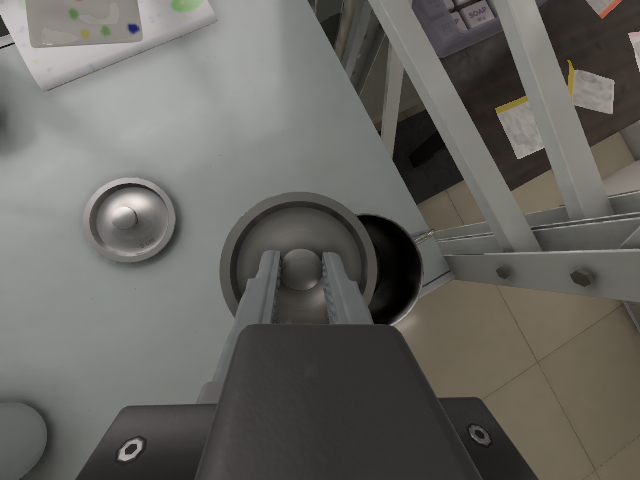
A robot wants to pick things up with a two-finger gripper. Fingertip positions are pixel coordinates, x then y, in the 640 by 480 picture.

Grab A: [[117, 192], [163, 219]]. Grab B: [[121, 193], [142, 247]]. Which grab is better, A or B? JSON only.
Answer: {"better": "B", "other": "slips"}

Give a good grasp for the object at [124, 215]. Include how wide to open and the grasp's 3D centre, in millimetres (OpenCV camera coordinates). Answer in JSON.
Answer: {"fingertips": [[125, 240], [138, 199]], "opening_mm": 47, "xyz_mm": [-206, -22, 280]}

